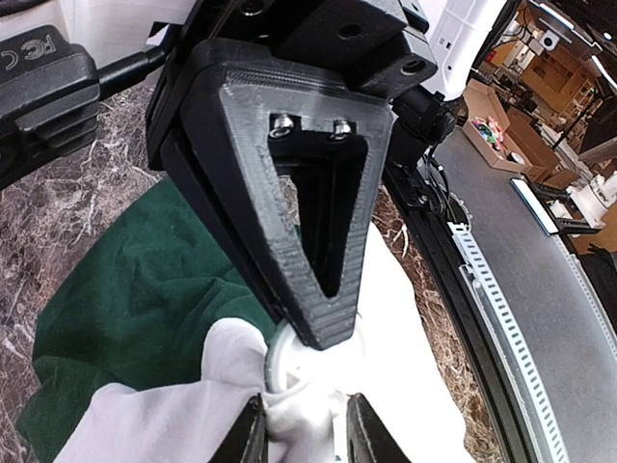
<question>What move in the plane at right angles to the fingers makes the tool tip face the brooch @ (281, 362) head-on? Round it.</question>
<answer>left 0.01 m, up 0.02 m</answer>
